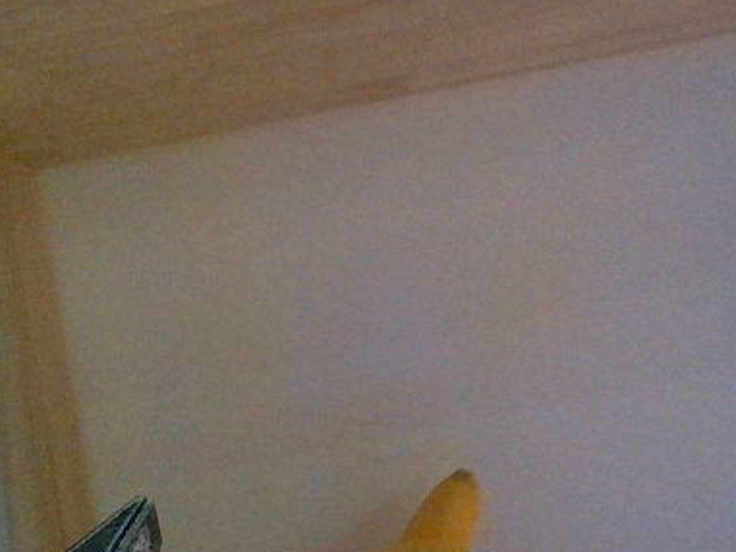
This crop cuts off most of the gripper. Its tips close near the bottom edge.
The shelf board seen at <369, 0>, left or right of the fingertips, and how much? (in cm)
2.5 to the left
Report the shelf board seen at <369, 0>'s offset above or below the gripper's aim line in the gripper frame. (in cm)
3.7 up
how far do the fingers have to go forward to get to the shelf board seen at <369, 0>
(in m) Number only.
0.288
